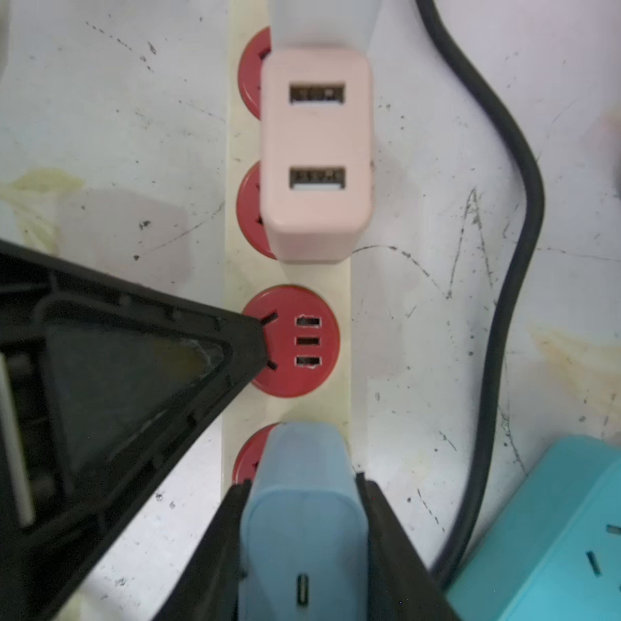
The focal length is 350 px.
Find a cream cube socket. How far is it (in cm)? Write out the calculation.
Pixel: (314, 80)
Edge pixels: (261, 154), (372, 155)
Size in pixels = sqrt((372 - 261)**2 + (155 - 154)**2) = 111 px
Real size ~ 2.6 cm
Depth = focal length * real size / size in pixels = 350 * 2.6 / 111 = 8.2 cm
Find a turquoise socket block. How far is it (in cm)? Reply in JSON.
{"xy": [587, 550], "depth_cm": 12.3}
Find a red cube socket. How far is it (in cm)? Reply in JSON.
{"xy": [294, 313], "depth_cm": 12.1}
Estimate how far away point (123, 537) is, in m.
0.144
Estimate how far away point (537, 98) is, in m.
0.168
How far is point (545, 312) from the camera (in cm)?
16.3
